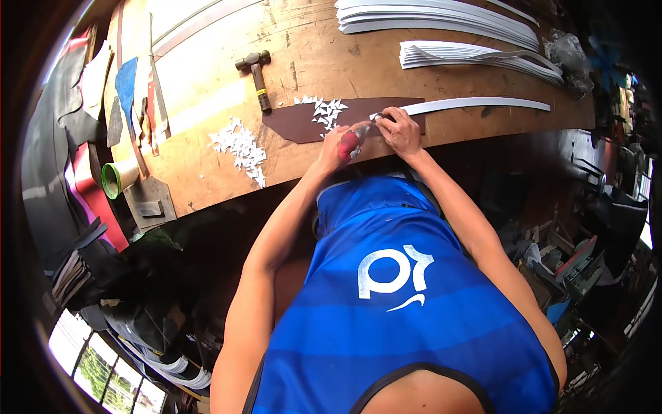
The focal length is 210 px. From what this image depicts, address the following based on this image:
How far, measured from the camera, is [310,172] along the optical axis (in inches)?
16.69

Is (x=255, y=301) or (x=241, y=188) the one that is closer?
(x=255, y=301)

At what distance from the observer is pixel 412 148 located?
433mm

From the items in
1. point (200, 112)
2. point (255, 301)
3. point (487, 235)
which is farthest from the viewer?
point (200, 112)

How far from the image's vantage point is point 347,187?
52.4 cm

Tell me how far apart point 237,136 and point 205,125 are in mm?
112

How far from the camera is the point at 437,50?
0.387 meters

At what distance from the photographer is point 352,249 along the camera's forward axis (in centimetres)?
32.0

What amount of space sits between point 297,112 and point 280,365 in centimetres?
50.0

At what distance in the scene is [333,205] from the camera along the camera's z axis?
0.495m

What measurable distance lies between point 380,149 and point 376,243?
288mm

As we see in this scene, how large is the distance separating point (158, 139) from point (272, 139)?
0.408 metres

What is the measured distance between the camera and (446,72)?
435mm

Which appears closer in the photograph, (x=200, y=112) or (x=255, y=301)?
(x=255, y=301)

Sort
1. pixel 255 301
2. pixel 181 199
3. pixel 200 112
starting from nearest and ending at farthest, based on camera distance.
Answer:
pixel 255 301 → pixel 200 112 → pixel 181 199

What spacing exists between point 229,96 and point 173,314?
1.618 metres

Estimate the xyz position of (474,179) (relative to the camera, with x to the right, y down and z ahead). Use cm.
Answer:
(103.8, -22.5, 143.2)

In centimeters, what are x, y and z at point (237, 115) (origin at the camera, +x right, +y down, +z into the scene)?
(-27.3, -23.9, 46.4)

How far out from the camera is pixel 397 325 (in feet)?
0.618

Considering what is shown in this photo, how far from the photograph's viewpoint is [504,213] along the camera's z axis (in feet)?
4.854

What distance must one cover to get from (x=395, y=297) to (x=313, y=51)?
0.536 meters

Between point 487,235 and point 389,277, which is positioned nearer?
point 389,277

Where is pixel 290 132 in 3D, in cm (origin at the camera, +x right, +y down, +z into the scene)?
(-12.9, -18.7, 49.3)
